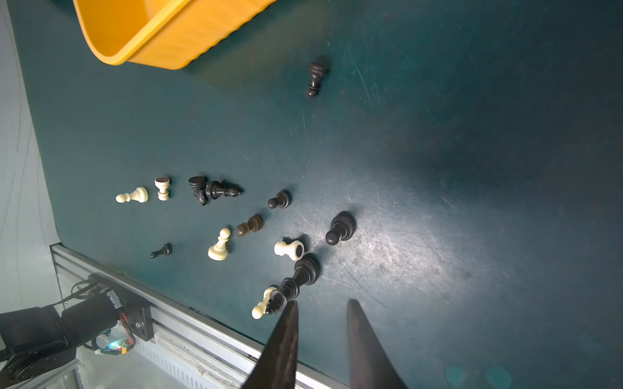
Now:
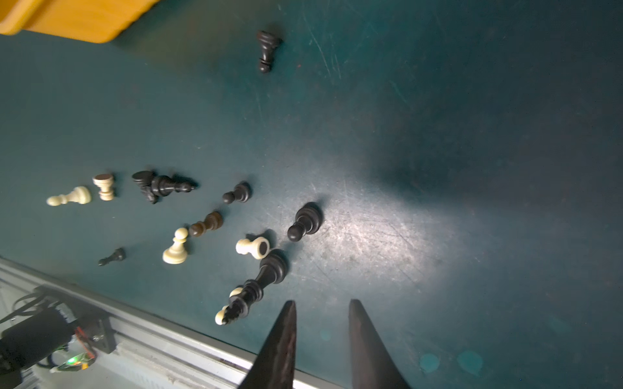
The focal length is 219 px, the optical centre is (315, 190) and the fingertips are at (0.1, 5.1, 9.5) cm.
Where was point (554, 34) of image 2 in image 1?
[581, 70]
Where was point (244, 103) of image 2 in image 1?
[291, 122]
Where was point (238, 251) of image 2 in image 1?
[276, 252]
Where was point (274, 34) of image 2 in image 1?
[323, 65]
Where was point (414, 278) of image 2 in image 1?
[442, 289]
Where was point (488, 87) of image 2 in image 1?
[517, 115]
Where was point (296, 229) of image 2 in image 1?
[334, 234]
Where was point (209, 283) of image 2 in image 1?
[245, 280]
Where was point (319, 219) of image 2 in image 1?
[352, 227]
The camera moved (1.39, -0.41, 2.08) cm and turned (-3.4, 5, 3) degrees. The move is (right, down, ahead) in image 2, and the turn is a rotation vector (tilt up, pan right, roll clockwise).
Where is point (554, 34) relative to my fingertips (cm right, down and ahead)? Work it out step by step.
Match in image 1: (581, 70)
Lens distortion: small
With the camera's turn undone = (581, 70) rotated by (3.4, -5, -3) degrees = (540, 52)
Parallax in y = 52 - 34 = 18 px
Pixels from centre = 52 - 190 = -138 px
Depth = (focal length * move down - pixels from centre * move ahead) / parallax = (219 * (-0.41) - (-138) * 2.08) / 18 = (-89.79 - (-287.04)) / 18 = 197.25 / 18 = 11.0 cm
Right of the camera: about 12.1 cm
Down from the camera: about -7.4 cm
Offset = (right, down, depth) - fingertips = (12.1, -7.4, 11.0) - (0.1, 5.1, 9.5) = (12.0, -12.5, 1.5) cm
Would closing now pinch that exact spot? no
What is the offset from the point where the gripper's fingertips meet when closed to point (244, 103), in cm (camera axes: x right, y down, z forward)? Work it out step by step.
Match in image 1: (291, 122)
Lens distortion: small
With the camera's turn undone = (291, 122) rotated by (3.4, -5, -3) degrees = (267, 108)
Parallax in x = 267 - 244 = 23 px
Pixels from centre = 267 - 315 = -48 px
Depth = (focal length * move right - pixels from centre * move ahead) / parallax = (219 * 1.39 - (-48) * 2.08) / 23 = (304.41 - (-99.84)) / 23 = 404.25 / 23 = 17.6 cm
Right of the camera: about -5.7 cm
Down from the camera: about -6.6 cm
Offset = (right, down, depth) - fingertips = (-5.7, -6.6, 17.6) - (0.1, 5.1, 9.5) = (-5.8, -11.7, 8.1) cm
Would closing now pinch that exact spot? no
